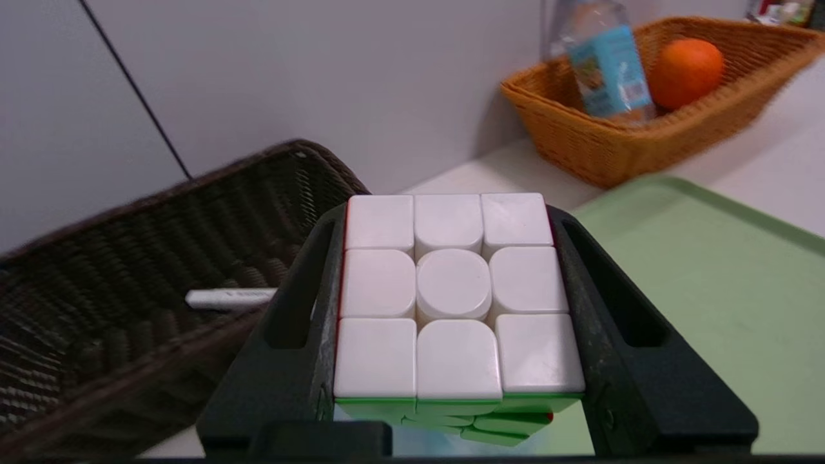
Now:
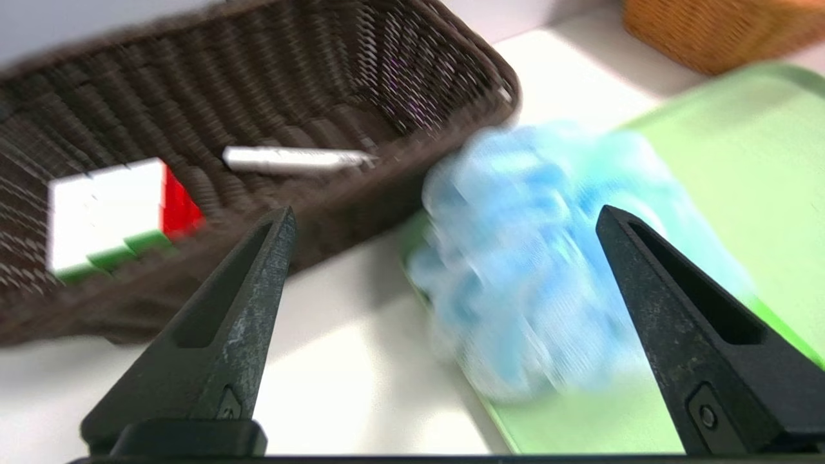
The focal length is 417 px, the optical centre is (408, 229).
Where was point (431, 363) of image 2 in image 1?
out of view
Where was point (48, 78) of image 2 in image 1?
[48, 253]
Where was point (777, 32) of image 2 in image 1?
[637, 155]
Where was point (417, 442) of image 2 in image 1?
out of view
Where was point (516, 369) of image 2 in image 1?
out of view
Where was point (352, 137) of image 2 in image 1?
hidden
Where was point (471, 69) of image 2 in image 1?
hidden
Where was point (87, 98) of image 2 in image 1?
[79, 264]
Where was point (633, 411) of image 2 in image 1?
out of view
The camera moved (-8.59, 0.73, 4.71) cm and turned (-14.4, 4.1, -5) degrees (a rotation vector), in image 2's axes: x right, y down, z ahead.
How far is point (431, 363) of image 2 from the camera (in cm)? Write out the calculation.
Match in image 1: out of view, so can't triangulate
Depth by eye ≈ 23.2 cm
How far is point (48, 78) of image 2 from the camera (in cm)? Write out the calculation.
Match in image 1: (48, 253)
Lens distortion: small
With the camera's turn undone = (48, 253) rotated by (14.4, -4.1, 5) degrees = (-15, 109)
Shift in x = -15 − 48 = -63 px
Pixels from centre = -15 − 408 = -423 px
Depth = (focal length × move right − pixels from centre × move ahead) ÷ shift = (417 × (-8.59) − (-423) × 4.71) ÷ (-63) = (-3582.03 − (-1992.33)) ÷ (-63) = -1589.7 ÷ (-63) = 25.2 cm
